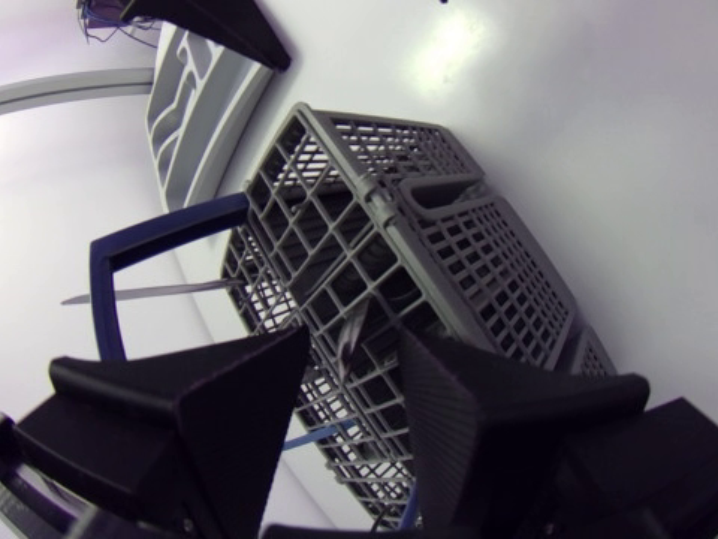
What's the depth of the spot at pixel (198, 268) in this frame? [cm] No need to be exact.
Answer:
about 61 cm
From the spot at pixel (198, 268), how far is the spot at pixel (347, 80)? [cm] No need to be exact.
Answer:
about 50 cm
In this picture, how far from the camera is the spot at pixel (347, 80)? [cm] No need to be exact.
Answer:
about 25 cm
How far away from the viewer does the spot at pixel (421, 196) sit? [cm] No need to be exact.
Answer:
about 15 cm
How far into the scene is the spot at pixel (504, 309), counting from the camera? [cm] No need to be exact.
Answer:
about 13 cm
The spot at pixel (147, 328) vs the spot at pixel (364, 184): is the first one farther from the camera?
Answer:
yep
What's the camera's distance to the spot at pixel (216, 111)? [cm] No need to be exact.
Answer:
about 39 cm
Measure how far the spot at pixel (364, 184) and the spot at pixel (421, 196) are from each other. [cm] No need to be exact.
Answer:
about 4 cm
